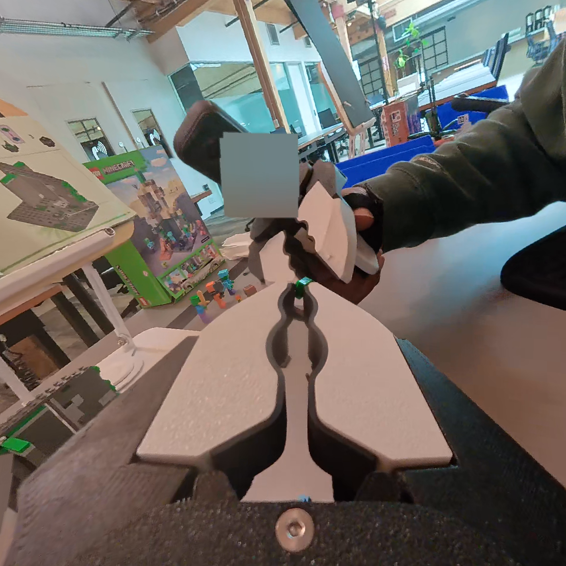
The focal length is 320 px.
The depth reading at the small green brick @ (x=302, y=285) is 0.129 m.
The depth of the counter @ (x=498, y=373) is 0.231 m.
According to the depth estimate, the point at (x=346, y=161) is 0.884 m from the camera.
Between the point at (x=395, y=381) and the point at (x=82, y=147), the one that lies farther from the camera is the point at (x=82, y=147).
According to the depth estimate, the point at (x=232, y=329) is 0.097 m from the camera.
